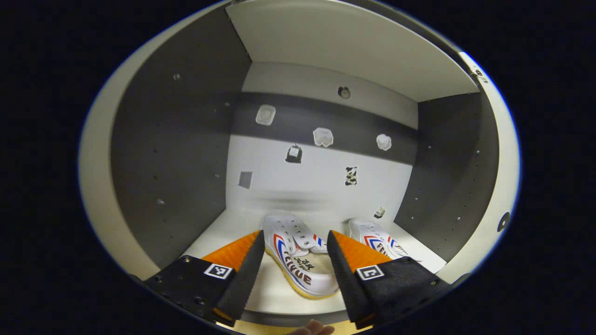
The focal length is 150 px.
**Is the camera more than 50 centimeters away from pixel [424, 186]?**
No

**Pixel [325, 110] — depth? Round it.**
Around 28 centimeters

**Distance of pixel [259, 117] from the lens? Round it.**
Around 27 centimeters

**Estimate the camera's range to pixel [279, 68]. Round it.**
Around 25 centimeters

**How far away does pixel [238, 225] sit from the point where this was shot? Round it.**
Around 27 centimeters

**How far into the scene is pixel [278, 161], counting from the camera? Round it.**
Around 30 centimeters

